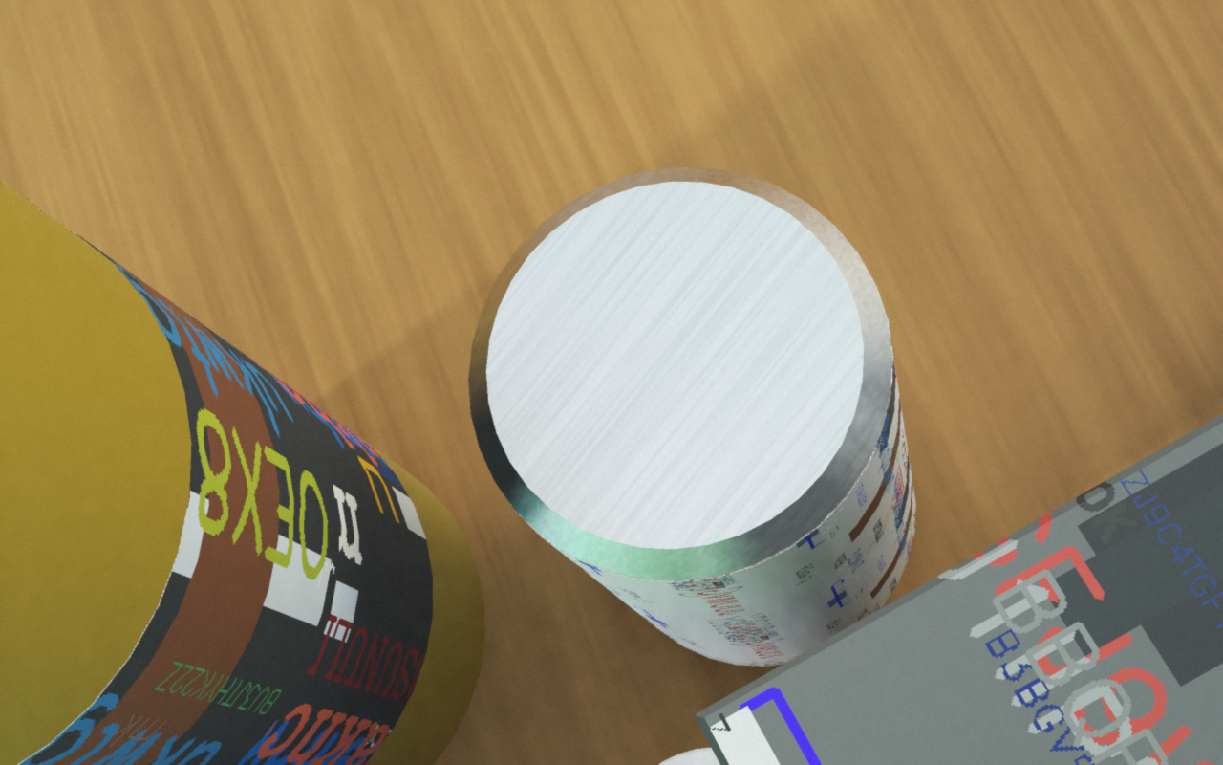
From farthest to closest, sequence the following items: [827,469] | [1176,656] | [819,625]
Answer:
[819,625] → [827,469] → [1176,656]

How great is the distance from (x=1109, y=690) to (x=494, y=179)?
0.932 feet

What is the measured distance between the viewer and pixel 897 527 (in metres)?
0.330

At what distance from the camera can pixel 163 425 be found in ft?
0.773

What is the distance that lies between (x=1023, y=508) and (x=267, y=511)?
0.174m

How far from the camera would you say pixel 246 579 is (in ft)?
0.860

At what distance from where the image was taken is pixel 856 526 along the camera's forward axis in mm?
284

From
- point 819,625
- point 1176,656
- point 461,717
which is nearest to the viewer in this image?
point 1176,656

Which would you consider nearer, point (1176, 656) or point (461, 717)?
point (1176, 656)

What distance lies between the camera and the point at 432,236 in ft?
1.367

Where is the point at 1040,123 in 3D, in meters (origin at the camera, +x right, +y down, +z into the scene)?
(0.096, -0.058, 0.395)

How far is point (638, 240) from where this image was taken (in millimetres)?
275

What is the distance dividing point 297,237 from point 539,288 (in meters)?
0.162

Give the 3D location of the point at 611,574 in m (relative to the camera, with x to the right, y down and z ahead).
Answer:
(0.000, 0.029, 0.268)

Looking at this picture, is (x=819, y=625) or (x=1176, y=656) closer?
(x=1176, y=656)

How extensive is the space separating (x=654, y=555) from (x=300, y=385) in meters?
0.172

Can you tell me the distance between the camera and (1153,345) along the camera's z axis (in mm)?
377

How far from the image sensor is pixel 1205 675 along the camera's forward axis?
0.496 feet

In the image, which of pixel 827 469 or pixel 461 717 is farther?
pixel 461 717

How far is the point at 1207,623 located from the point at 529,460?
5.23 inches

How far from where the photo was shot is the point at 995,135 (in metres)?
0.396

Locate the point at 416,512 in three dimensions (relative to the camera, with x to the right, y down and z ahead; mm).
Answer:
(-39, 26, 356)

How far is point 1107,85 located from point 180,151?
0.221 metres
